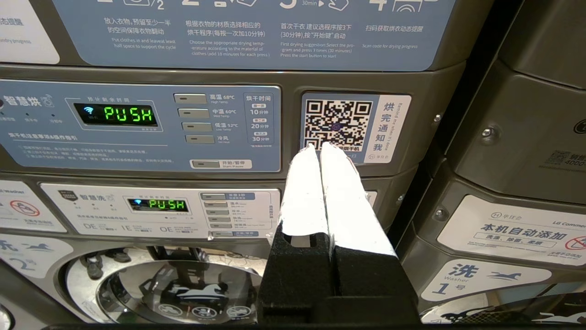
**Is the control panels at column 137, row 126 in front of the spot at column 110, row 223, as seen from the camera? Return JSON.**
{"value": true}

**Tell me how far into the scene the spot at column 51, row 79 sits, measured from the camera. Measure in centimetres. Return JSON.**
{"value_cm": 24.6}

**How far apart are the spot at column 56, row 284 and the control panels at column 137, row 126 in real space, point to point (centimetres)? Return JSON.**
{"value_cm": 48.6}

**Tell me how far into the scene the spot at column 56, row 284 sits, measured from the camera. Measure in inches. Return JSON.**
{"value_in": 21.9}

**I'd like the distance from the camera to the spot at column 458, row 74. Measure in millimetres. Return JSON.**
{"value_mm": 276}

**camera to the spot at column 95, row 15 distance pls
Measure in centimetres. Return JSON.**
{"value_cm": 21.0}

